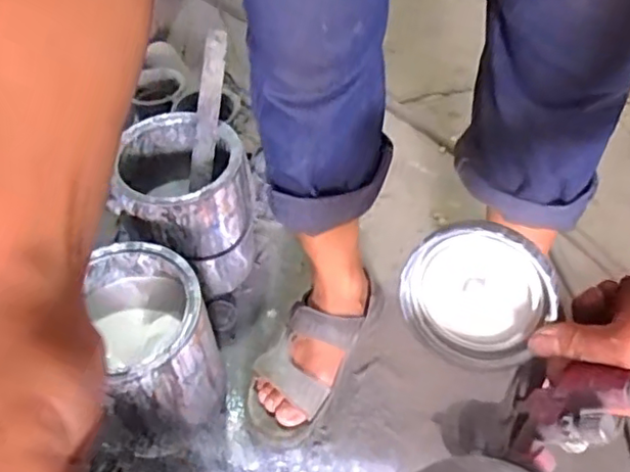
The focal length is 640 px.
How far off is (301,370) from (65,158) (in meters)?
0.535

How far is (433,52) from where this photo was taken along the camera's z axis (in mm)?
1503

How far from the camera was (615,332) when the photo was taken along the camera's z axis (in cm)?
36.4

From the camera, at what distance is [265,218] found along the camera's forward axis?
0.998 m

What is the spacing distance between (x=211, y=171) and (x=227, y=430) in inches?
13.21

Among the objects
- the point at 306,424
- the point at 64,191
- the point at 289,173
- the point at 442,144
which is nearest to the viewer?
the point at 64,191

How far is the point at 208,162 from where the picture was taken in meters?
0.856

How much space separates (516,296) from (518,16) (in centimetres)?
26.8

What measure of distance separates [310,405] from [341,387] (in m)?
0.066

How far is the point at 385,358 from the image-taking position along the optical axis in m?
0.836

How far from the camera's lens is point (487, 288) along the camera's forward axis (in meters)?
0.433

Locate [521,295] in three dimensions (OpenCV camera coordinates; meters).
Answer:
(0.137, 0.040, 0.425)

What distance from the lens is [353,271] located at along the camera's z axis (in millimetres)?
764

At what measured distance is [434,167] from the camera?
105.3 cm

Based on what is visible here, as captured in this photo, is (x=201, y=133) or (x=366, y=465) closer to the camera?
(x=366, y=465)

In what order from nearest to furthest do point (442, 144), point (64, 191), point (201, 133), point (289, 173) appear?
point (64, 191), point (289, 173), point (201, 133), point (442, 144)

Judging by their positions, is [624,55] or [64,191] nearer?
[64,191]

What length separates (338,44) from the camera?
0.541 m

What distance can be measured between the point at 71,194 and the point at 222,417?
1.880ft

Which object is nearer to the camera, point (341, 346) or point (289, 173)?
point (289, 173)

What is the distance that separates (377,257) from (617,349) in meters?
0.608

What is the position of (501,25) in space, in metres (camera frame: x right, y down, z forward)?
(0.172, -0.194, 0.590)

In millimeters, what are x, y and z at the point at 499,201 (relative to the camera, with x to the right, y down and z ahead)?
(199, -37, 691)
